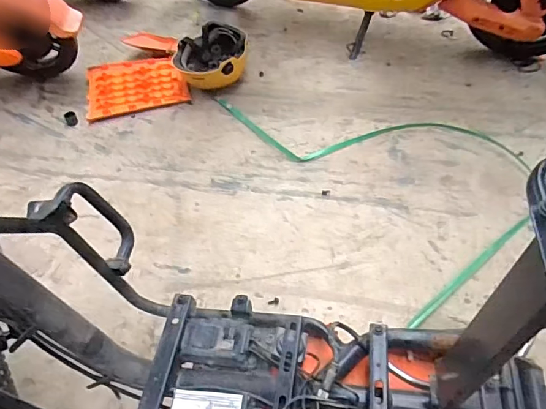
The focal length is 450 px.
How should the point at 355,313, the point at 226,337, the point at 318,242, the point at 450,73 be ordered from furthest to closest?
the point at 450,73
the point at 318,242
the point at 355,313
the point at 226,337

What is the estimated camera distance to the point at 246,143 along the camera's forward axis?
1320 mm

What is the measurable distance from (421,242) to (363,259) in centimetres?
15.7

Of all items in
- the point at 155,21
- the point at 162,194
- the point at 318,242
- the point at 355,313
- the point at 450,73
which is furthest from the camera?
the point at 155,21

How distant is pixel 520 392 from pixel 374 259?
527 millimetres

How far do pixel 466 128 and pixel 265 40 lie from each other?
2.590ft

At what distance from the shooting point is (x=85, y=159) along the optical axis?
4.258ft

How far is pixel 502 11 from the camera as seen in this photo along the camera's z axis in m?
1.320

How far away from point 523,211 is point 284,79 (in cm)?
84.0

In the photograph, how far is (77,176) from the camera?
4.103 ft

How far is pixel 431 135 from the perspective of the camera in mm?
1311

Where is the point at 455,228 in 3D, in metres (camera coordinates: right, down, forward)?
(0.453, 0.059, 1.107)

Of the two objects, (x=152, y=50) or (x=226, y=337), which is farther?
(x=152, y=50)

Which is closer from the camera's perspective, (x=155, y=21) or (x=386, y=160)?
(x=386, y=160)

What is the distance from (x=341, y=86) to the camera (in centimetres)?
148.4

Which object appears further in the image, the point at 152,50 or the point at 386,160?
the point at 152,50

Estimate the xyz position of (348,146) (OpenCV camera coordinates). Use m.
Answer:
(0.223, -0.170, 1.306)

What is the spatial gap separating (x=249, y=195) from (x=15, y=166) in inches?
27.08

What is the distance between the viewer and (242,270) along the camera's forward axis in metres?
1.042

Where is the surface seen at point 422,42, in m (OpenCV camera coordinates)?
(0.544, -0.590, 1.621)

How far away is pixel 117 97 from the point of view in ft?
4.755

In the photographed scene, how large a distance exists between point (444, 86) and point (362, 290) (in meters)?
0.828

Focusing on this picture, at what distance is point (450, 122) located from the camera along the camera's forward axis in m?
1.347
